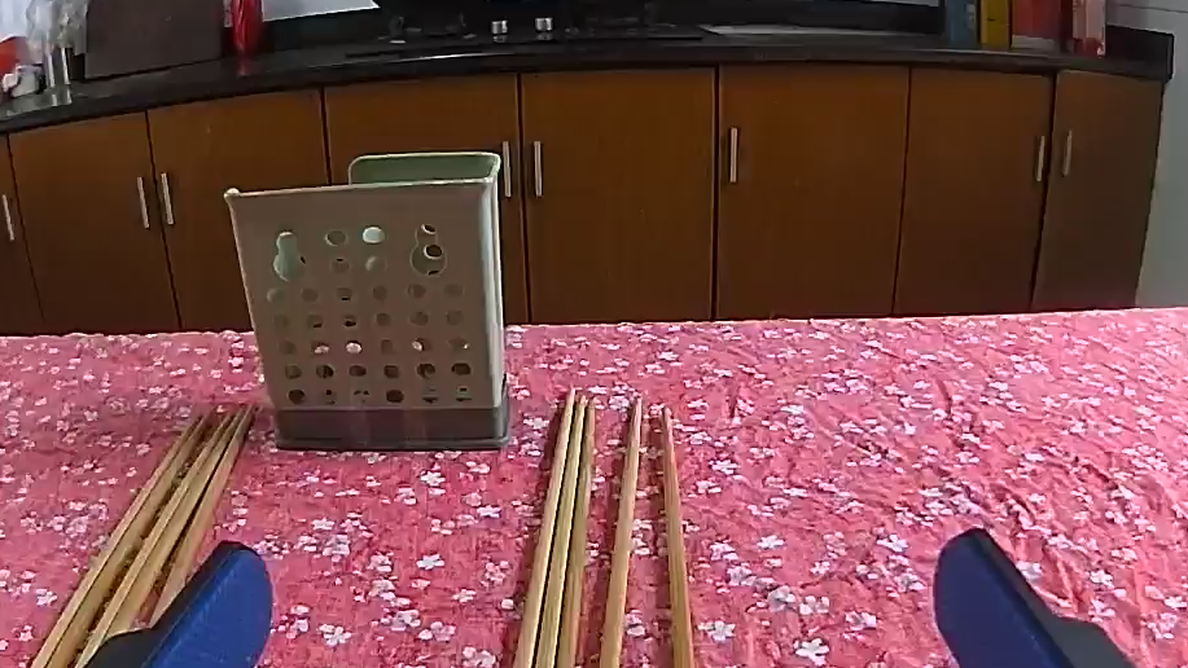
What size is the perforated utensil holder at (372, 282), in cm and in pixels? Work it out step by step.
Physical size ≈ 15.5 cm
Opposite edges: (362, 159), (372, 448)
Size in pixels = √((372 - 362)² + (448 - 159)²) = 289 px
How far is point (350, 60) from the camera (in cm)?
145.6
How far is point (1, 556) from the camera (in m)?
0.297
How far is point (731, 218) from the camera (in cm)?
159.5
